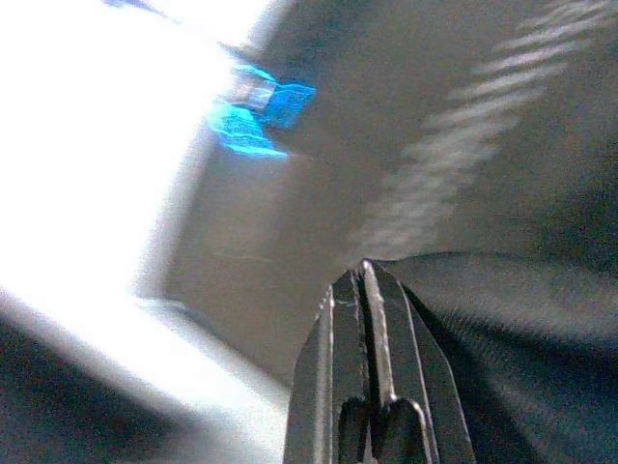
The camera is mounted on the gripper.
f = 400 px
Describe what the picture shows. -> A dark gripper with a shiny edge points up from the bottom beside dark fabric-like material, in front of a blurry grey-brown surface with a row of pale streaks, some bright blue patches and a very bright white area on the left.
Depth-wise, pixel (314, 400) or pixel (185, 210): which comes first? -> Pixel (314, 400).
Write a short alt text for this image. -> Blurry, tilted view past a dark gripper toward a grey-brown surface, with a glaring white area on the left.
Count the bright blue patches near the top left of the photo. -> There are two bright blue patches, close beside each other.
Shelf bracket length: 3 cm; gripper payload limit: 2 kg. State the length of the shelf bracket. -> 3 cm
